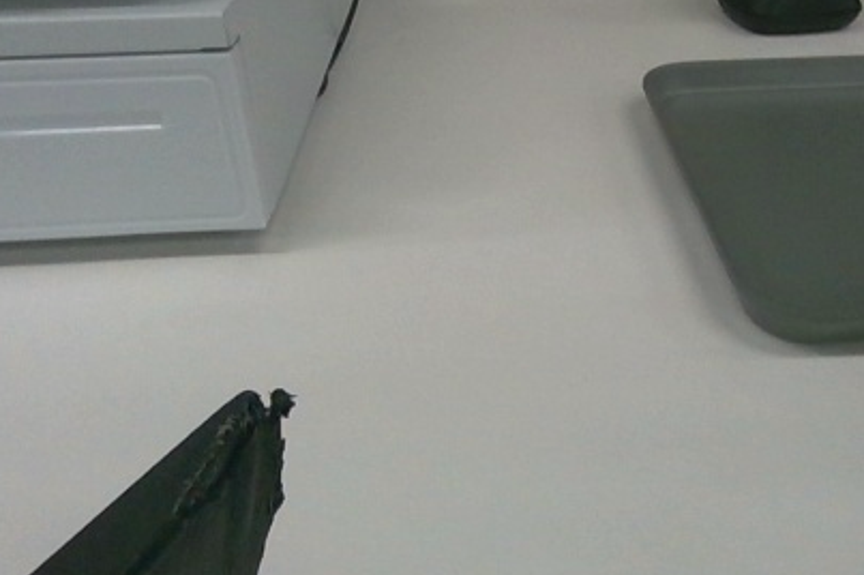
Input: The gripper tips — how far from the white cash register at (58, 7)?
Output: ~31.9 cm
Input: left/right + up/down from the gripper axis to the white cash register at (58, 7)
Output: left by 19.3 cm, then down by 3.0 cm
